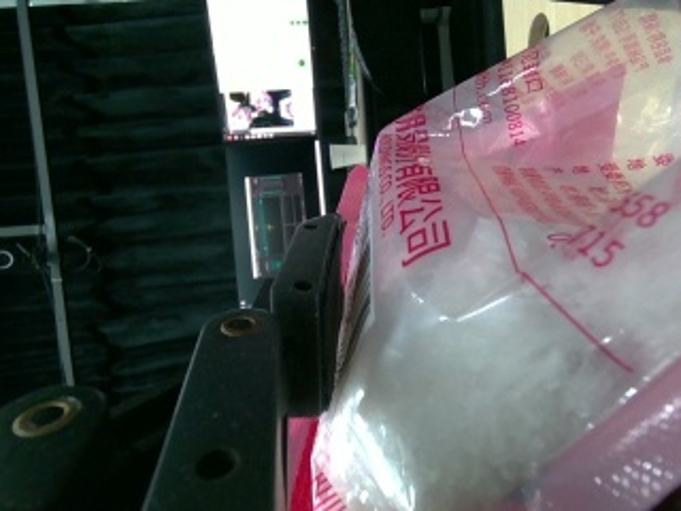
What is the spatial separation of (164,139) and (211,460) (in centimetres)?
224.0

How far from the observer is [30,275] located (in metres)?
2.18

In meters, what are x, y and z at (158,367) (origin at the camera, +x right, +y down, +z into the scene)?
(-0.826, 0.511, 2.184)

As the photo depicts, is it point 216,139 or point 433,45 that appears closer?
point 433,45

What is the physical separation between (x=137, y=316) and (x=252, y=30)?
1.33 metres

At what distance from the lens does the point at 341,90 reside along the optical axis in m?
1.74

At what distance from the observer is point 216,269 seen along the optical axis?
213.0cm

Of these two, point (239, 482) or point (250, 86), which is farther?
point (250, 86)

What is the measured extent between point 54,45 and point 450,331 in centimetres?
255.5

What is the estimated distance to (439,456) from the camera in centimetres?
6.4

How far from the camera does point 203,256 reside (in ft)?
6.98

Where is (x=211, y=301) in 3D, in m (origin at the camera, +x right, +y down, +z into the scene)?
(-0.576, 0.207, 2.144)

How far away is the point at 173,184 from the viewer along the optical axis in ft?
6.92

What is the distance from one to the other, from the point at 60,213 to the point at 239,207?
3.056 ft

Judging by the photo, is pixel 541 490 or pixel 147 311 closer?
pixel 541 490

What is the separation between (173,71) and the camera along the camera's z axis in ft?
6.79

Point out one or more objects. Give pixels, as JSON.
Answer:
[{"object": "bag", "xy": [567, 265]}]

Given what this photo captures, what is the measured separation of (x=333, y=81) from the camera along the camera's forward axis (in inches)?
68.25
